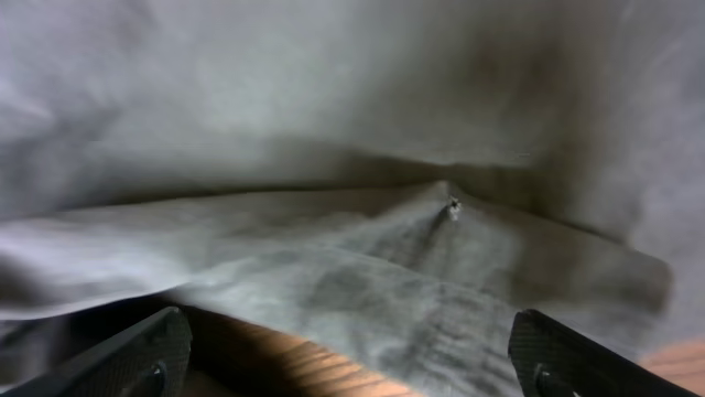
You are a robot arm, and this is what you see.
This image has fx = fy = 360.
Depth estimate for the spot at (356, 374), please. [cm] 17cm
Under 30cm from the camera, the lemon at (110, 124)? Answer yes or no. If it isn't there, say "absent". absent
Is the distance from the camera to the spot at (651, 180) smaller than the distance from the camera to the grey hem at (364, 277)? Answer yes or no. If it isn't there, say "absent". Yes
